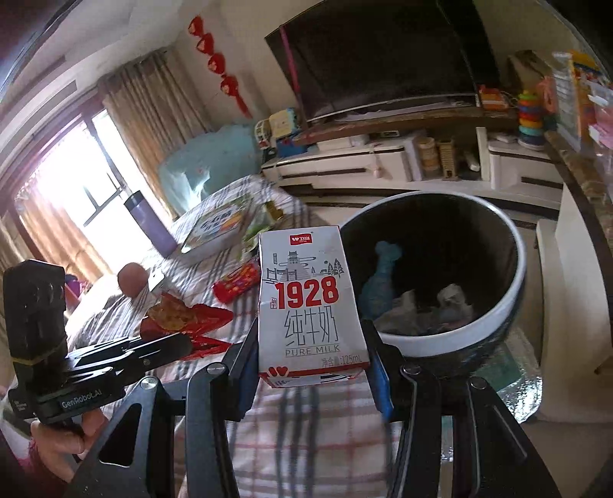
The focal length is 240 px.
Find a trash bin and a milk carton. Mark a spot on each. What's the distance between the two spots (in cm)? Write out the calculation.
Trash bin: pixel (458, 239), depth ≈ 25.1 cm
Milk carton: pixel (311, 339), depth ≈ 9.9 cm
Gap across the image ≈ 19.3 cm
Depth gap = 25.1 - 9.9 = 15.2 cm
Total distance = sqrt(gap across the image^2 + depth gap^2) = sqrt(19.3^2 + 15.2^2) = 24.6 cm
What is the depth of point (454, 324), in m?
0.211
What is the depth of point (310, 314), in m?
0.106
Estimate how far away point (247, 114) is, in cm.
168.1
